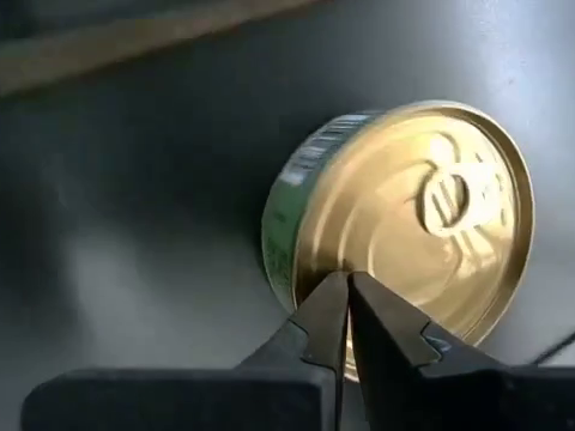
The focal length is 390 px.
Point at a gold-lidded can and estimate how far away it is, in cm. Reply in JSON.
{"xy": [399, 204], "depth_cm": 11.2}
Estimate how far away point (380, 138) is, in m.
0.106
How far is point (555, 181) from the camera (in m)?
0.167
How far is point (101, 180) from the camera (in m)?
0.105
